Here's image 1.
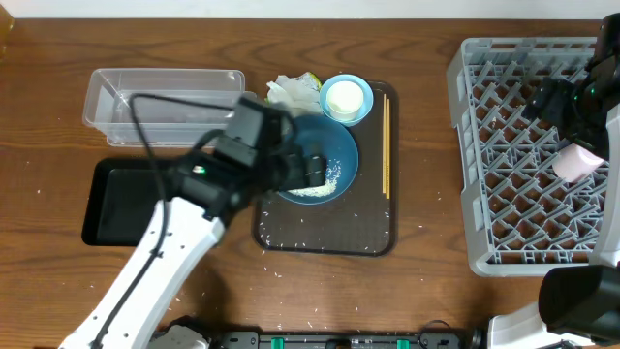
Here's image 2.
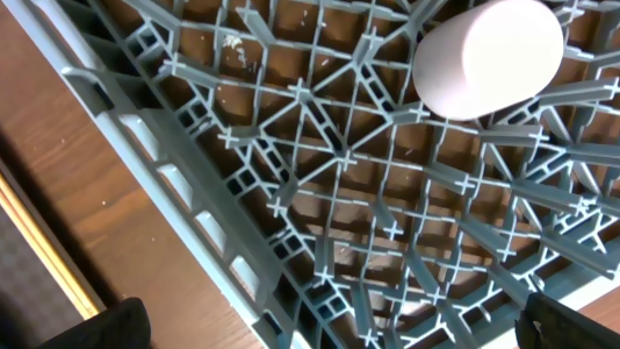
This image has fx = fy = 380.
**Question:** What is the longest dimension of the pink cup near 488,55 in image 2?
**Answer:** 94 millimetres

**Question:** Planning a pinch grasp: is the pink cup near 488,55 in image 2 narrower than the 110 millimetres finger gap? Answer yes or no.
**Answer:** yes

